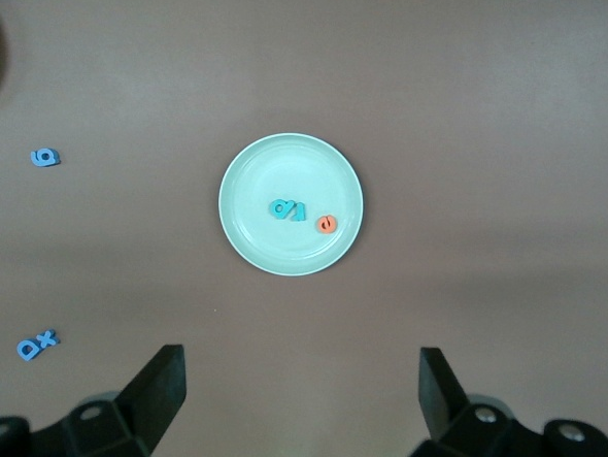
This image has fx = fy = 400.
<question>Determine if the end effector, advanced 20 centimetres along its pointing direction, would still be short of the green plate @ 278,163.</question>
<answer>yes</answer>
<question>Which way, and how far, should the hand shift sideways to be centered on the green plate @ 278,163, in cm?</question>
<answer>left 6.0</answer>
